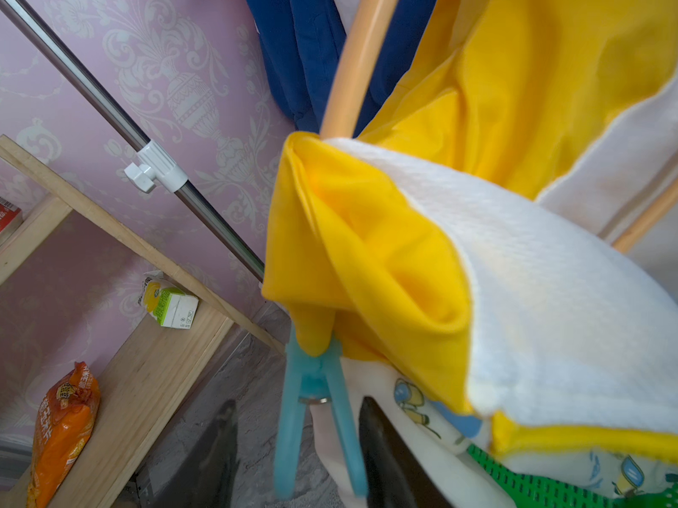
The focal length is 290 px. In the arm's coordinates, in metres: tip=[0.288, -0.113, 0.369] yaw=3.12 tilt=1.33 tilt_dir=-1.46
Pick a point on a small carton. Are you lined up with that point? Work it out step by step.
Small carton: at (170, 305)
Where the gripper would land, going straight down: (412, 491)
Offset right in the picture ≈ -0.252 m
Offset up in the picture ≈ 0.200 m
Picture right, in the arm's axes = (cos(yaw), sin(yaw)) = (cos(3.12), sin(3.12)) = (-1.000, 0.022)
Picture up, in the arm's axes = (-sin(yaw), cos(yaw)) = (-0.022, -1.000)
Move = offset right * picture right + offset up * picture up = -0.252 * (-1.000, 0.022) + 0.200 * (-0.022, -1.000) = (0.248, -0.206) m
Target = tip + move = (0.288, -0.113) + (0.248, -0.206) = (0.536, -0.319) m
Length of the move = sqrt(0.248^2 + (-0.206)^2) = 0.322 m
Lined up (within 0.02 m)? 0.322 >= 0.02, so no
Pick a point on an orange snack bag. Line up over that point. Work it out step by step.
Orange snack bag: at (69, 406)
Where the gripper would land, going straight down: (412, 491)
Offset right in the picture ≈ -0.386 m
Offset up in the picture ≈ 0.104 m
Picture right, in the arm's axes = (cos(yaw), sin(yaw)) = (cos(3.12), sin(3.12)) = (-1.000, 0.022)
Picture up, in the arm's axes = (-sin(yaw), cos(yaw)) = (-0.022, -1.000)
Move = offset right * picture right + offset up * picture up = -0.386 * (-1.000, 0.022) + 0.104 * (-0.022, -1.000) = (0.384, -0.112) m
Target = tip + move = (0.288, -0.113) + (0.384, -0.112) = (0.672, -0.225) m
Length of the move = sqrt(0.384^2 + (-0.112)^2) = 0.400 m
Lined up before the move (within 0.02 m)? 0.400 >= 0.02, so no
